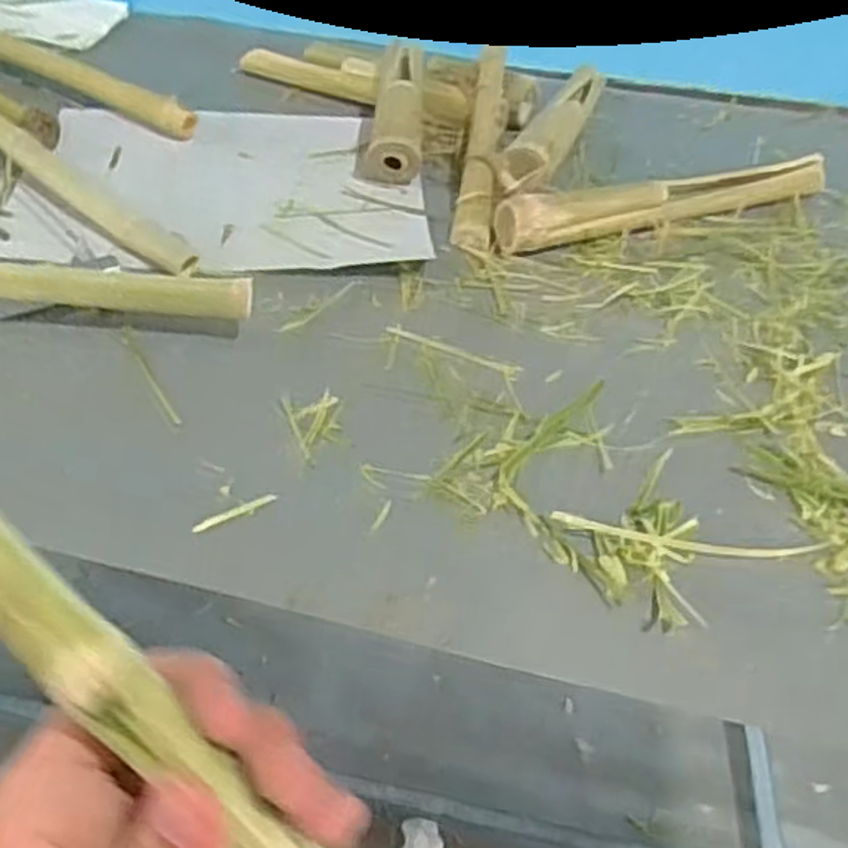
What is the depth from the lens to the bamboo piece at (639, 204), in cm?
59.3
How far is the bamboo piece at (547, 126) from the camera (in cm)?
66.4
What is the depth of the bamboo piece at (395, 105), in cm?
64.5
